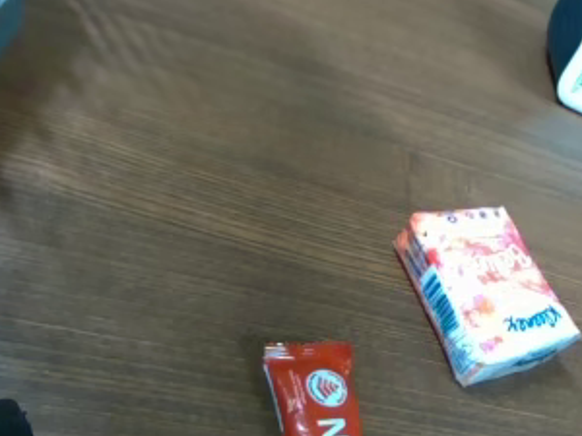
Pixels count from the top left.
Input: i need the depth for point <315, 146>
Use centimetres. Round it. Format: JSON
Output: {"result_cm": 33}
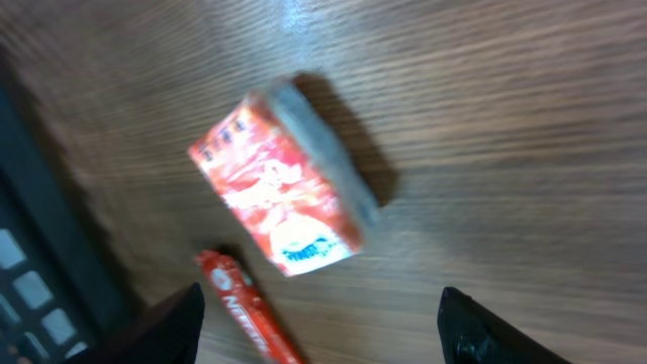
Input: i need the depth for point <80, 49>
Use centimetres. Round it. Format: JSON
Output: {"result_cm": 18}
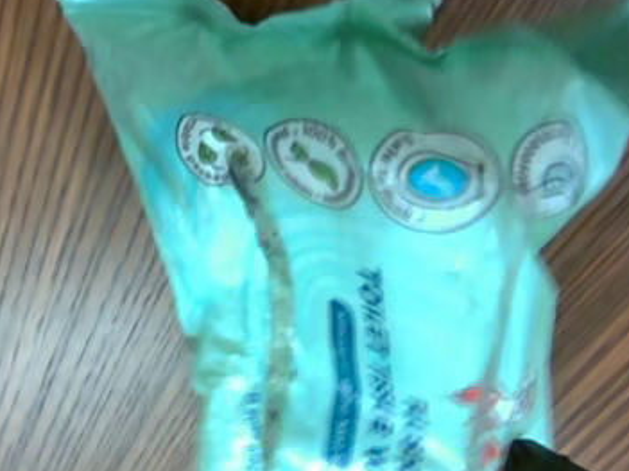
Input: i need the depth for point <576, 427>
Use centimetres. Round it. Format: JSON
Output: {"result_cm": 15}
